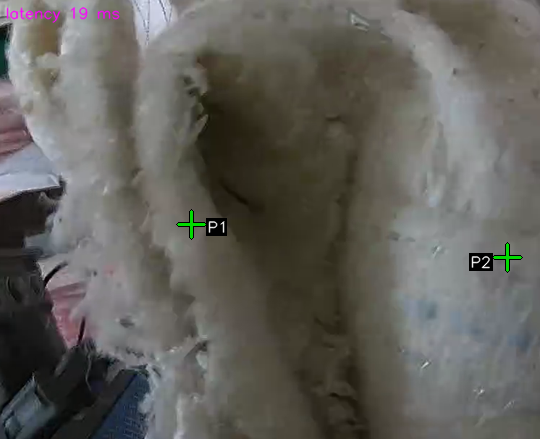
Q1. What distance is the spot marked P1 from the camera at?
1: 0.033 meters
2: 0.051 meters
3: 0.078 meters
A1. 3

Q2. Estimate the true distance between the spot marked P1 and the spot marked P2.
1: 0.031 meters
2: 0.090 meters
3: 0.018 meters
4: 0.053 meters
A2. 4

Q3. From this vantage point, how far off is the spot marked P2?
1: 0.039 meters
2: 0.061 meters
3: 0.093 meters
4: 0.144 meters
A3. 2

